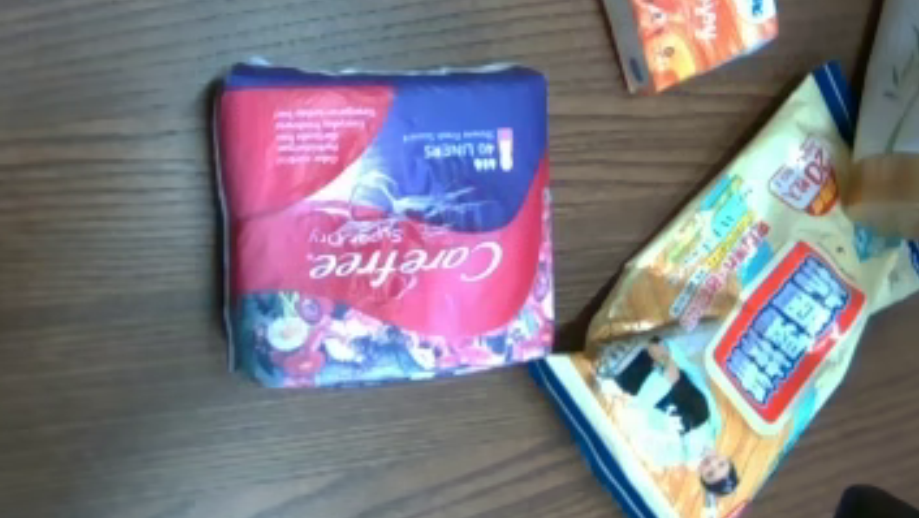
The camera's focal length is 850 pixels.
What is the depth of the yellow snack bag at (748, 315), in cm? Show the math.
Physical size ≈ 10.9 cm
Edge pixels: (661, 233), (829, 392)
Size in the image = √((829 - 661)² + (392 - 233)²) = 231 px
Depth = focal length · physical size / size in the image = 850 · 10.9 / 231 = 40.1 cm
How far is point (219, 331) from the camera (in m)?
0.37
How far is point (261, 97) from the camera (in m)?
0.31
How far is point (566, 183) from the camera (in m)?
0.40
